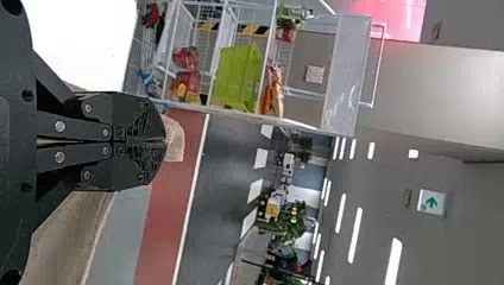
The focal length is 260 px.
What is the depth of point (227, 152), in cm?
429.2
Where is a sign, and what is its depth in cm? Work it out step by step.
Pixel: (430, 200)
Edges: (430, 213), (434, 191)
Span in the image = sqrt((434 - 430)^2 + (213 - 191)^2) = 22 px
Actual span ≈ 22.9 cm
Distance = focal length * actual span / span in the image = 260 * 22.9 / 22 = 270.6 cm
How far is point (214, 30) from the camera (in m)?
2.155
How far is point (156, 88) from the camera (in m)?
1.582
